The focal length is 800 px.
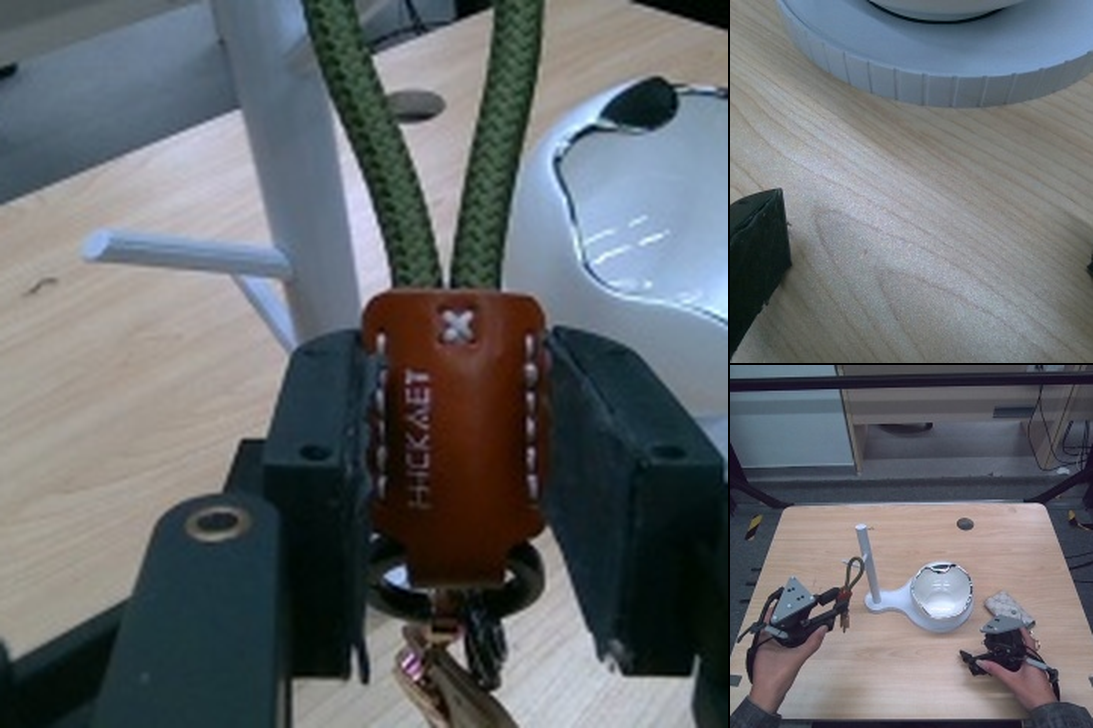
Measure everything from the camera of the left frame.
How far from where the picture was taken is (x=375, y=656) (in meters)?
0.27

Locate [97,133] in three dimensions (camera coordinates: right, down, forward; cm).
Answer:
(-59.1, -51.1, 175.7)

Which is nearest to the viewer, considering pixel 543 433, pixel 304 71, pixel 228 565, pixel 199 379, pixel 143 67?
pixel 228 565

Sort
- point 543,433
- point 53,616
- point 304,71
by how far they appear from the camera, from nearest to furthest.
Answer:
point 543,433 < point 304,71 < point 53,616

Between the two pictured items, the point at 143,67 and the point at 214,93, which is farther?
the point at 143,67

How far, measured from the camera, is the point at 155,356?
1.255 ft

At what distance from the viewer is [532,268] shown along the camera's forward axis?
0.935ft

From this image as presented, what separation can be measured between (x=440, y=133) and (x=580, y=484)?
1.474 ft

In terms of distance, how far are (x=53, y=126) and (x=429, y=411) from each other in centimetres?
193.1

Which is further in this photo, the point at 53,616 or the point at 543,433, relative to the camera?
the point at 53,616

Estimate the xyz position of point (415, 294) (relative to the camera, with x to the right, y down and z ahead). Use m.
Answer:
(0.006, -0.009, 0.098)

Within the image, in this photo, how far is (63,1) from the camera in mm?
1363

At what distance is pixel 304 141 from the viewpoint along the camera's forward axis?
17.9 centimetres

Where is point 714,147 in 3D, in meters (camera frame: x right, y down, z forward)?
(0.145, -0.089, 0.323)

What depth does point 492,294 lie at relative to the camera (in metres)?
0.10

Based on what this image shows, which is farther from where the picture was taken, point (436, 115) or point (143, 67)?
point (143, 67)

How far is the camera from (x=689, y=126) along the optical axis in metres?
0.32

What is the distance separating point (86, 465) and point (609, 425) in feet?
0.96

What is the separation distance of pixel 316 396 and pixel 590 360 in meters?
0.03

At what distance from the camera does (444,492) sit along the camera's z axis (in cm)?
9.6

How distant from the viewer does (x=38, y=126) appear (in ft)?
5.94

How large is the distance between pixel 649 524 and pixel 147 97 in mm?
1974

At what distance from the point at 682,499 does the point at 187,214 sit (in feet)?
1.41
